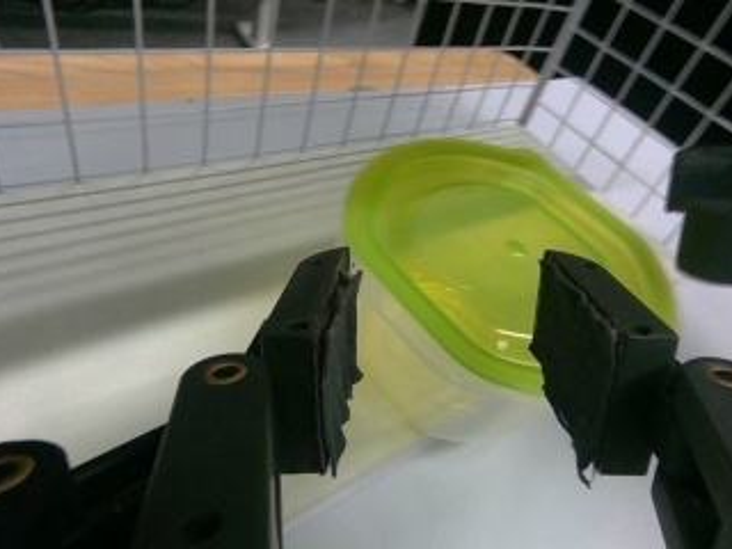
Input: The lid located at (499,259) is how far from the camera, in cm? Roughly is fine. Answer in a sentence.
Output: From the viewpoint of this photo, the lid located at (499,259) is 15 centimeters away.
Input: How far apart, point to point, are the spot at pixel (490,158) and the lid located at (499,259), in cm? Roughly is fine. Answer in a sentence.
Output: Measured point to point, the spot at pixel (490,158) and the lid located at (499,259) are 5 centimeters apart.
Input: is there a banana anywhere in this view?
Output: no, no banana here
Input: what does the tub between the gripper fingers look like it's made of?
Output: plastic, partly see-through
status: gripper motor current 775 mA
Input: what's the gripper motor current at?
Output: the gripper motor current is 775 mA.
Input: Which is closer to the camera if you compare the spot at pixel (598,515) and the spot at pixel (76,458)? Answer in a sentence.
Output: Looking at the spot at pixel (598,515) and the spot at pixel (76,458), what sits nearer the lens is the spot at pixel (76,458).
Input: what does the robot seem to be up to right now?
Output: grabbing or placing a food tub
